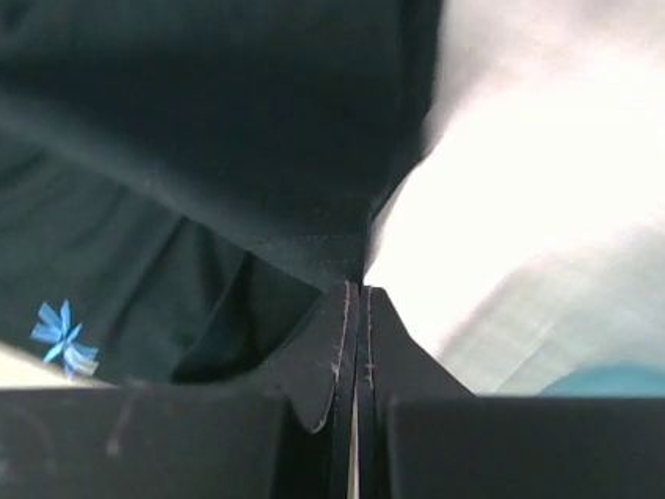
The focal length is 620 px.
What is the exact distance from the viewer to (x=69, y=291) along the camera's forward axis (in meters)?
0.399

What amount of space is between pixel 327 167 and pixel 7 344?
295 mm

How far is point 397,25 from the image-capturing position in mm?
249

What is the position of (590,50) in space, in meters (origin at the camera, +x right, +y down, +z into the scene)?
(0.100, -0.077, 0.229)

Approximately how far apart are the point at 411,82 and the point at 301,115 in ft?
0.178

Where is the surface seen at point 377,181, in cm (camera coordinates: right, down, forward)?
(2.1, -3.2, 28.3)

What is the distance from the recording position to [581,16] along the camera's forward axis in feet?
0.736

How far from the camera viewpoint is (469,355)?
32.0 cm

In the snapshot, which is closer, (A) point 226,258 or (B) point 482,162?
(B) point 482,162

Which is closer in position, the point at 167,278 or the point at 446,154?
the point at 446,154

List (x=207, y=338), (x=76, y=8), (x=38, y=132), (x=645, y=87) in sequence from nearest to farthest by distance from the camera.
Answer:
(x=645, y=87), (x=76, y=8), (x=38, y=132), (x=207, y=338)

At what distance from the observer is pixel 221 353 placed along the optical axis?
1.187ft

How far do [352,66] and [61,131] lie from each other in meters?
0.154

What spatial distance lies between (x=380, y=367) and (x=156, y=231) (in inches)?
11.10

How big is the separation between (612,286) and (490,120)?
95mm

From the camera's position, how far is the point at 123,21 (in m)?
0.291

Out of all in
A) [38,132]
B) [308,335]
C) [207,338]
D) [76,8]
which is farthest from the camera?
[207,338]

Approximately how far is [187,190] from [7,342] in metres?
0.234

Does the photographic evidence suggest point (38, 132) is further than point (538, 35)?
Yes

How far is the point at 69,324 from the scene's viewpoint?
16.17 inches

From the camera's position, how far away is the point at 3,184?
1.230 ft

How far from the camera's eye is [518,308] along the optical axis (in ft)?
0.971

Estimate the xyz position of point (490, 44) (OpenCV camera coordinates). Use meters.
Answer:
(0.064, -0.083, 0.241)
